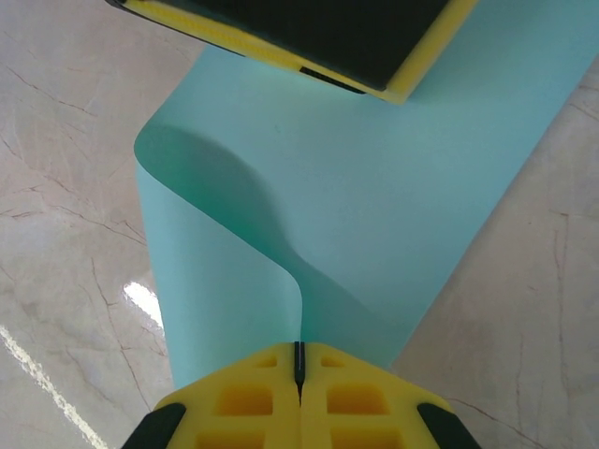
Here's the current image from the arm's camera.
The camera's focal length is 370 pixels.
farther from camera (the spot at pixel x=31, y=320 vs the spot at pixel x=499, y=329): the spot at pixel x=31, y=320
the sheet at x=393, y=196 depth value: 10 cm
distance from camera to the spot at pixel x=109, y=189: 12 cm
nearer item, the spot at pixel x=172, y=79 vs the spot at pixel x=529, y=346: the spot at pixel x=529, y=346
